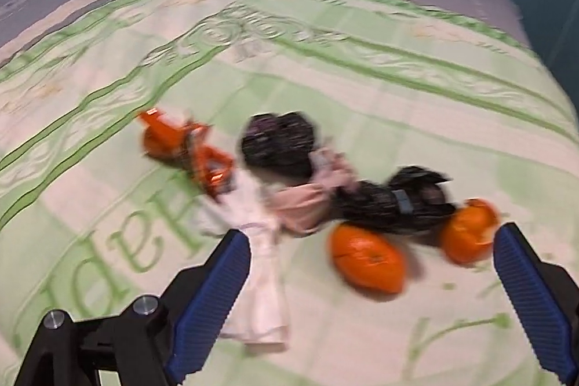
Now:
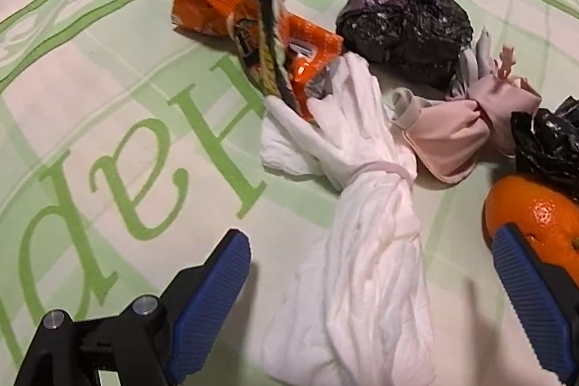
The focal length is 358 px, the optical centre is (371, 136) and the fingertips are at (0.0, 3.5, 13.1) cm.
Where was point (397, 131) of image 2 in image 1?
[269, 206]
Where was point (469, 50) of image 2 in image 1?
[314, 152]
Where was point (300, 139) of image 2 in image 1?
[216, 216]
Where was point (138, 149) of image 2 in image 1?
[133, 227]
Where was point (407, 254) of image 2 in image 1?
[266, 272]
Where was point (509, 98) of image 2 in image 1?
[335, 179]
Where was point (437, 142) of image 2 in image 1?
[290, 210]
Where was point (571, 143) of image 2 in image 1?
[379, 199]
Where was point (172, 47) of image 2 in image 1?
[144, 168]
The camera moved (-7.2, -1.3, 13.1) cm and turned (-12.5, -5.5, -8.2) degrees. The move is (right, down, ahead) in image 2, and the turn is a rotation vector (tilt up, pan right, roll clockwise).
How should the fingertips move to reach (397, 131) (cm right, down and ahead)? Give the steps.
Match in image 1: (269, 206)
Lens distortion: too large to triangulate
Estimated depth: about 15.4 cm
Right of the camera = (x - centre x) * depth / focal length = (397 - 371) * 15.4 / 358 = 1.1 cm
Down from the camera = (y - centre y) * depth / focal length = (131 - 136) * 15.4 / 358 = -0.2 cm
From the fingertips = (right, down, depth) - fingertips = (1.1, -0.2, 15.4) - (0.0, 3.5, 13.1) = (1.1, -3.7, 2.3) cm
Between the fingers? no
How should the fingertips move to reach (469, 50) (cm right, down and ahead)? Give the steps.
Match in image 1: (314, 152)
Lens distortion: small
Corrected for the turn = (314, 152) rotated by (12.5, 5.5, 8.2) degrees = (352, 68)
Shift in x = 352 - 469 = -117 px
Pixels from centre = 352 - 371 = -19 px
Depth = (focal length * move right - pixels from centre * move ahead) / shift = (358 * (-7.2) - (-19) * 13.1) / (-117) = (-2577.6 - (-248.9)) / (-117) = -2328.7 / (-117) = 19.9 cm
Right of the camera: about 5.7 cm
Down from the camera: about -5.0 cm
From the fingertips = (right, down, depth) - fingertips = (5.7, -5.0, 19.9) - (0.0, 3.5, 13.1) = (5.7, -8.5, 6.8) cm
Between the fingers? no
